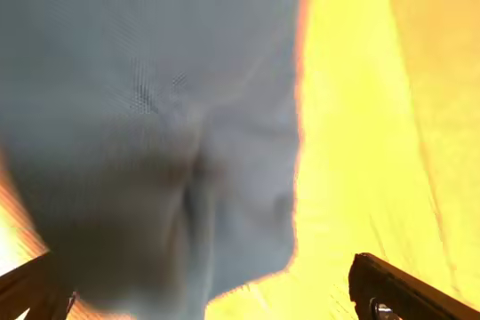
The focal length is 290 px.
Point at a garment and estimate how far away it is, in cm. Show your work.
Pixel: (164, 129)
Edge pixels: (3, 159), (295, 159)
Span in pixels = 295 - 3 = 292 px
Actual span ≈ 27.8 cm
Distance = focal length × actual span / span in pixels = 290 × 27.8 / 292 = 27.6 cm
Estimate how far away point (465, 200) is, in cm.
50.5
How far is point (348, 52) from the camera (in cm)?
36.0
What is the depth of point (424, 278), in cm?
57.5
